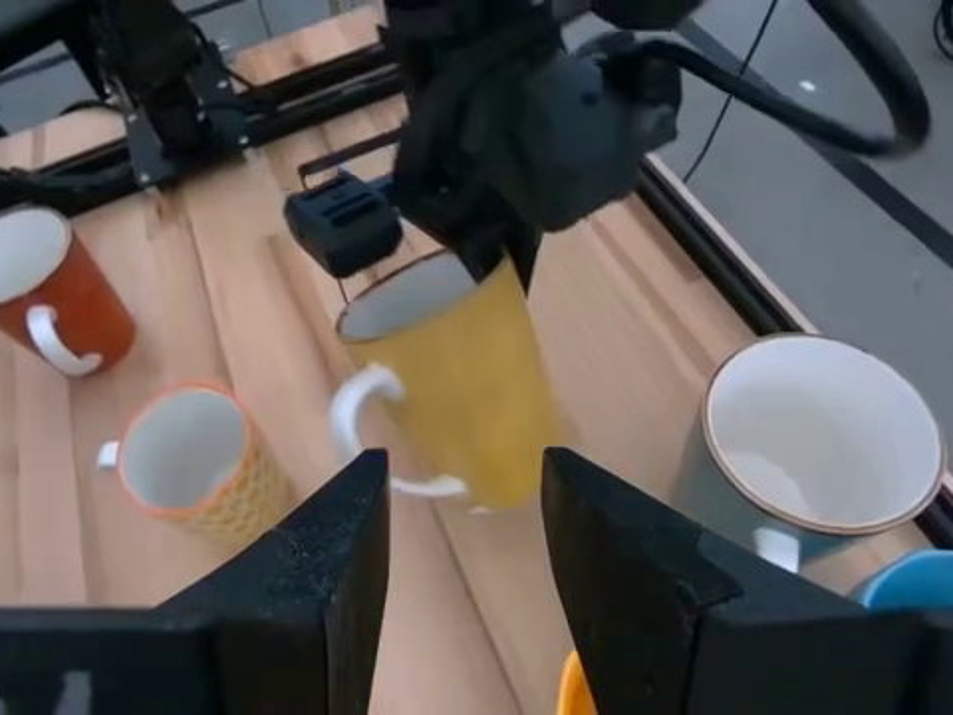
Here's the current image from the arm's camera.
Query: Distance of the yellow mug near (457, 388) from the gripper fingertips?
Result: 0.183 m
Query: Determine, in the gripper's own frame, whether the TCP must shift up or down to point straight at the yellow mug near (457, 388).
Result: down
